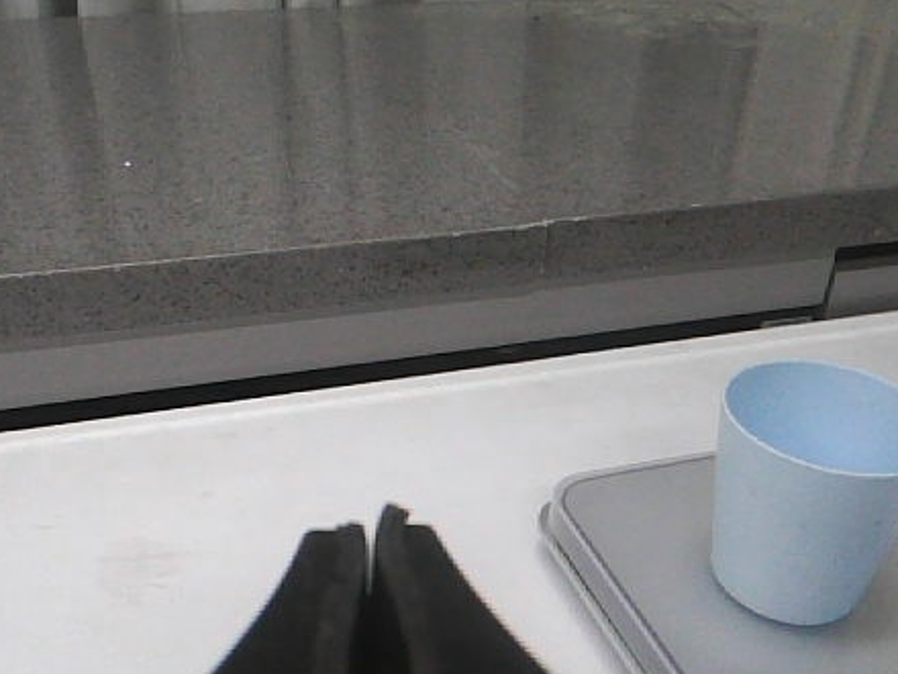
For a narrow frame that holds only half the photo, right or left, which half should go in so the cup is included? Answer: Right.
Of the two upright gridlines in a rule-of-thirds overlay, which one, right or left, is more distant from the cup? Answer: Left.
